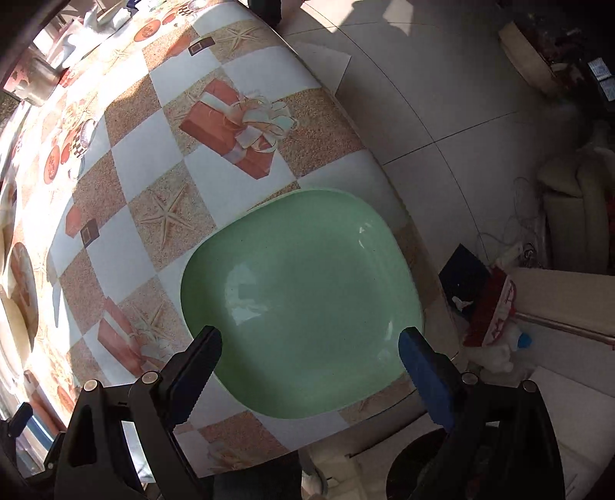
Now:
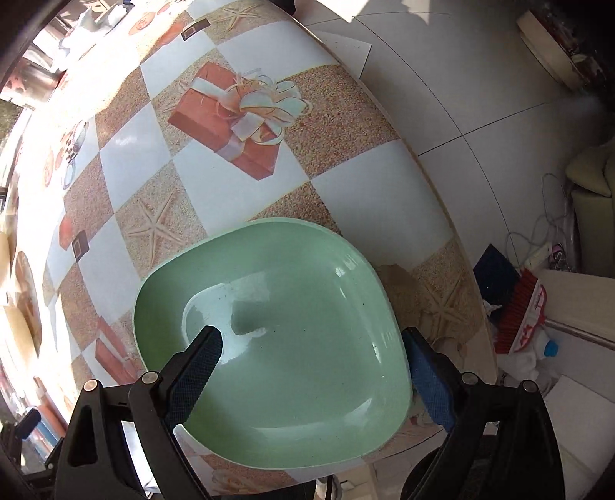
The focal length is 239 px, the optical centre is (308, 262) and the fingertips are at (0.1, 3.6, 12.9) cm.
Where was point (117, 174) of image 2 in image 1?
[130, 169]
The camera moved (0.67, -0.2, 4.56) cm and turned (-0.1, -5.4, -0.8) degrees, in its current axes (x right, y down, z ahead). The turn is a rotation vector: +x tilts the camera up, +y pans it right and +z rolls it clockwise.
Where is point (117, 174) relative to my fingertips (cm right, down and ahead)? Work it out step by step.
Match in image 1: (130, 169)
Lens distortion: too large to triangulate
Depth ≈ 13.8 cm
Right of the camera ≈ -15.6 cm
Down from the camera ≈ -7.2 cm
From the fingertips = (right, down, depth) - fingertips = (-15.6, -7.2, 13.8) - (0.1, 3.6, 12.9) = (-15.7, -10.8, 0.9) cm
Between the fingers? no
